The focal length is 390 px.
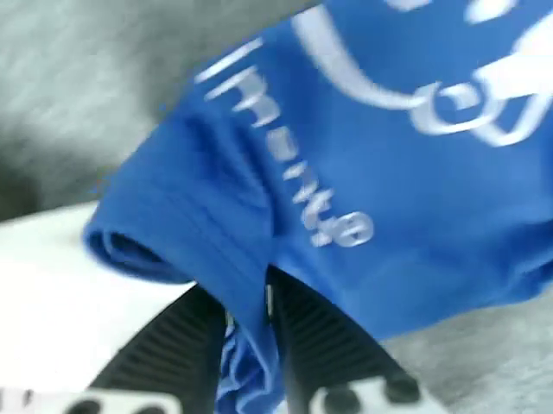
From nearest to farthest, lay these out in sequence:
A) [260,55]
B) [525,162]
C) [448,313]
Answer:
[260,55] → [525,162] → [448,313]

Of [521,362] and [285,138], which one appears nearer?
[285,138]

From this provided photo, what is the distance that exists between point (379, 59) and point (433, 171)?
0.046 meters

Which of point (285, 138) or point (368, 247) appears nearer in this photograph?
point (285, 138)

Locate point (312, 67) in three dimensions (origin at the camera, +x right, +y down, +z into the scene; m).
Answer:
(0.012, -0.045, 0.124)

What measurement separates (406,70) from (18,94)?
0.128m

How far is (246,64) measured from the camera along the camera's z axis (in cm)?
12.4

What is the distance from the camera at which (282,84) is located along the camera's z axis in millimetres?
126

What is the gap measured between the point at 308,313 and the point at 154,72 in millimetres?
92

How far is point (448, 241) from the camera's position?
15.8 cm

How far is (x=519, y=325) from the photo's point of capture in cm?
20.2

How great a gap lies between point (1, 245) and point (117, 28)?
0.081 metres

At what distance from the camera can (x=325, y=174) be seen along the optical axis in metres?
0.140

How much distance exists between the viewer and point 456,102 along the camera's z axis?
0.132 metres

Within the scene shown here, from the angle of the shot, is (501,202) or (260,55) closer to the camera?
(260,55)

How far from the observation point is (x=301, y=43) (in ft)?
0.396

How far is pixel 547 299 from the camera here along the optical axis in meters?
0.194

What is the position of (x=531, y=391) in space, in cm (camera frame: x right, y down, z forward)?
(15.2, 10.9, 23.0)

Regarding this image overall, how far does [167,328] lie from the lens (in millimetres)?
97

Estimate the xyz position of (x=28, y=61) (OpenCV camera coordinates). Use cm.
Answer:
(-8.0, -4.7, 12.5)

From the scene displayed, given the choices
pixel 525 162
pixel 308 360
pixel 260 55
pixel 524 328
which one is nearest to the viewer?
pixel 308 360

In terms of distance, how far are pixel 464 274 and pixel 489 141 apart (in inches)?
2.27

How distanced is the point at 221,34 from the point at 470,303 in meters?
0.148
